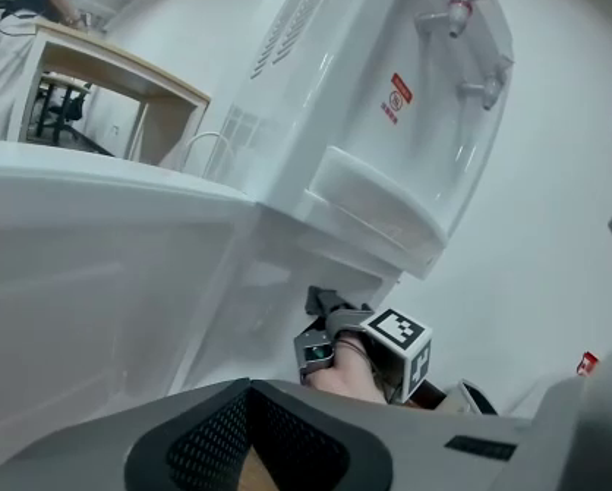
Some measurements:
Would you say the spot at [59, 217] sits under 2 centimeters away from the camera?
(1) Yes
(2) No
(2)
What's the z-distance of the spot at [305, 197] from the camera?
(1) 8 centimeters
(2) 18 centimeters
(2)
For the log: distance between the spot at [336, 150] and the spot at [305, 197]?
(1) 2 centimeters
(2) 4 centimeters
(2)
Where along the depth axis is the spot at [315, 383], counting from the camera?
(1) 12 centimeters
(2) 21 centimeters
(3) 38 centimeters
(2)
How far apart are the spot at [264, 223] and the spot at [59, 217] in real space, point to point?
(1) 7 centimeters
(2) 10 centimeters
(3) 16 centimeters
(3)
